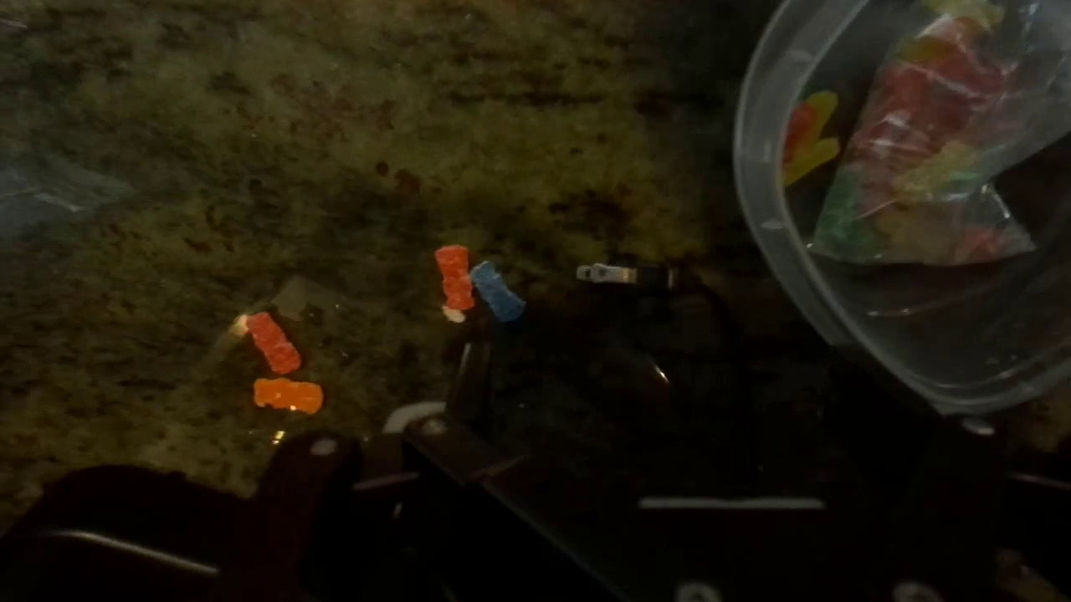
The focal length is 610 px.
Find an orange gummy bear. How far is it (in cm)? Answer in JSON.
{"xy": [289, 396], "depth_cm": 27.4}
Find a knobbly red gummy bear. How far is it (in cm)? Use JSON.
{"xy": [454, 275], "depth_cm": 26.2}
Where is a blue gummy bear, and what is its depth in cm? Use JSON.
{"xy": [499, 291], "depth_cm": 26.7}
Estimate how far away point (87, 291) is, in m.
0.256
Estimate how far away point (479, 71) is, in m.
0.242
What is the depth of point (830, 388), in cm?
15.8
